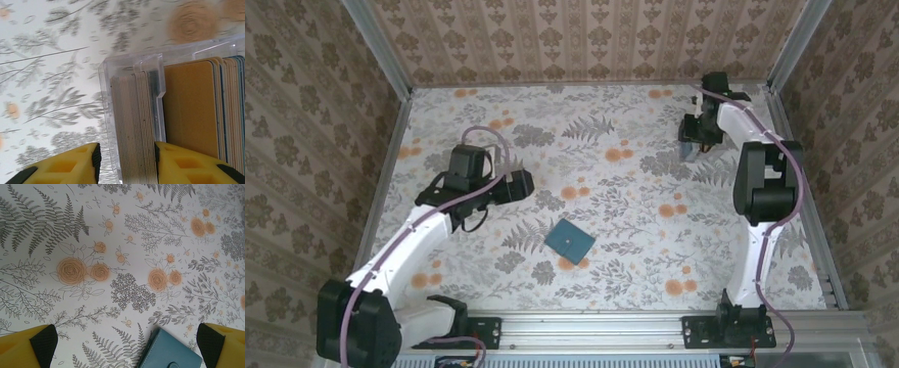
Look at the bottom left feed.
Q: How far from the tips of my gripper is the teal holder at x=170, y=352 (inches)?
A: roughly 7.2 in
